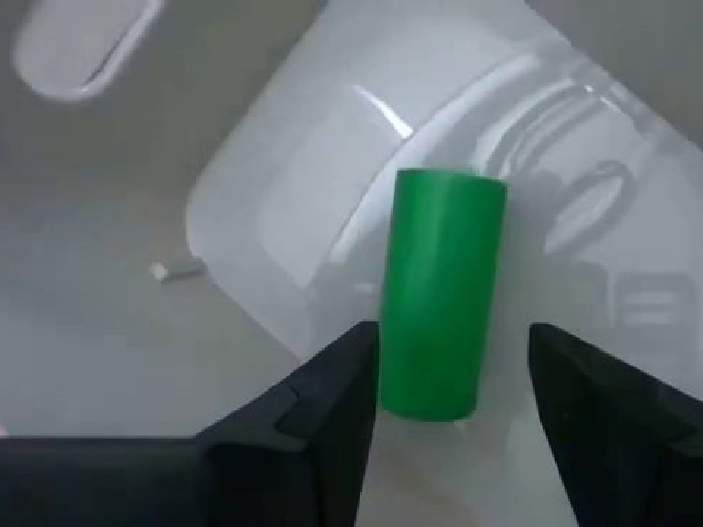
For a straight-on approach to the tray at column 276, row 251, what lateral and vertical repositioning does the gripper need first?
I'd say 5.3cm to the left and 0.9cm up.
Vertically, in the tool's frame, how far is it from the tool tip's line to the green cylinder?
0.9cm up in the tool frame.
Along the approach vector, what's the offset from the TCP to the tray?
Estimated 4.7cm.
